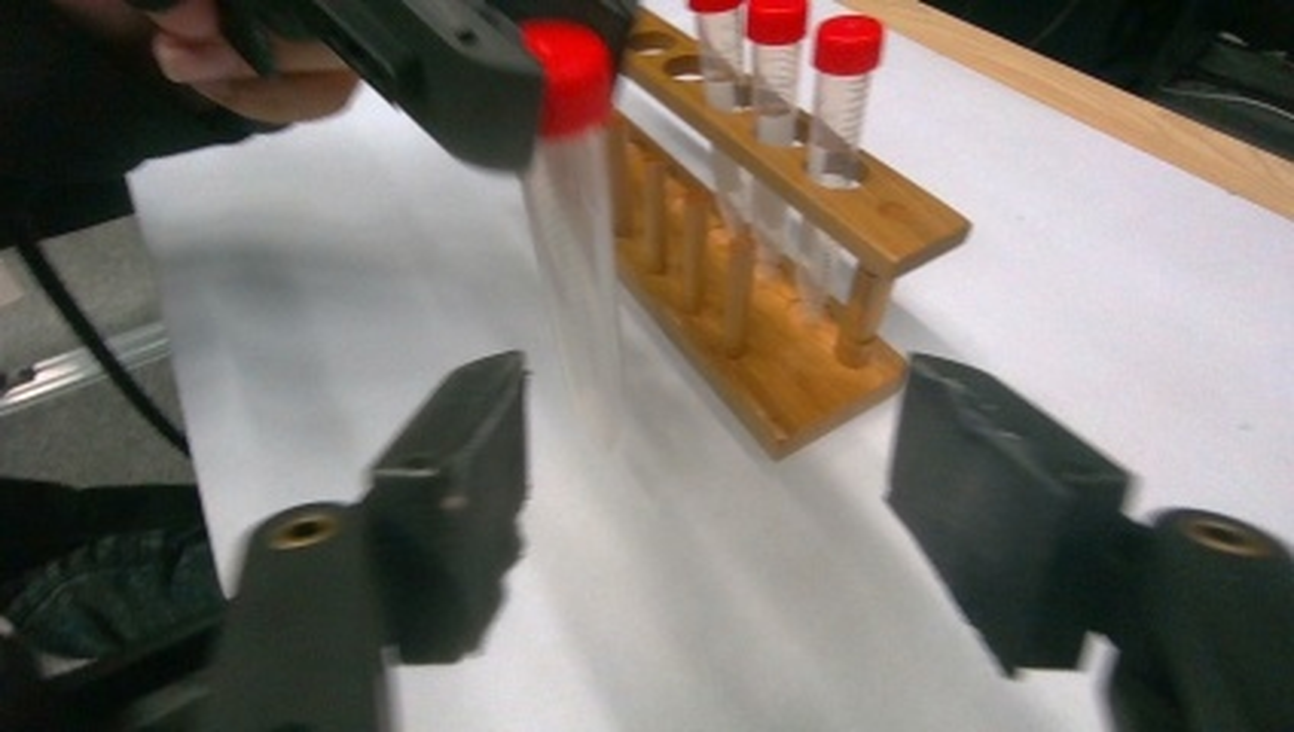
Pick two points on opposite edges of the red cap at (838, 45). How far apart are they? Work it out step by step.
Actual span ≈ 1.9 cm
Edges: (816, 45), (880, 45)
Span in the image = 880 - 816 = 64 px
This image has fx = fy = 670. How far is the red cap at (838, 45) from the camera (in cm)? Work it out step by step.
Depth = focal length * actual span / span in the image = 670 * 1.9 / 64 = 19.9 cm
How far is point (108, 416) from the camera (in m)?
1.099
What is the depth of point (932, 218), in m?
0.212
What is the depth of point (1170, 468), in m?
0.248
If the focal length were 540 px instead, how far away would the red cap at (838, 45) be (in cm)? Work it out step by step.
Depth = focal length * actual span / span in the image = 540 * 1.9 / 64 = 16.0 cm
